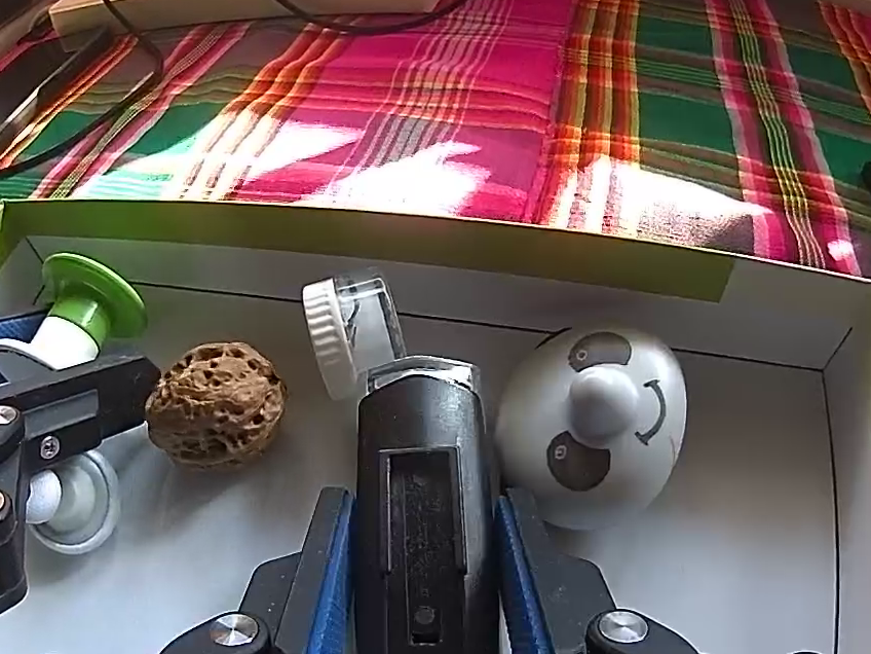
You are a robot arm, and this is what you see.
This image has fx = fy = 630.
(1) Is the walnut too wide to fit in the gripper, which opens to 2 inches? Format: JSON
Solution: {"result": false}
(2) Toward which side of the image, left or right, must the walnut move to be horizontally centred? Format: JSON
Solution: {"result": "right"}
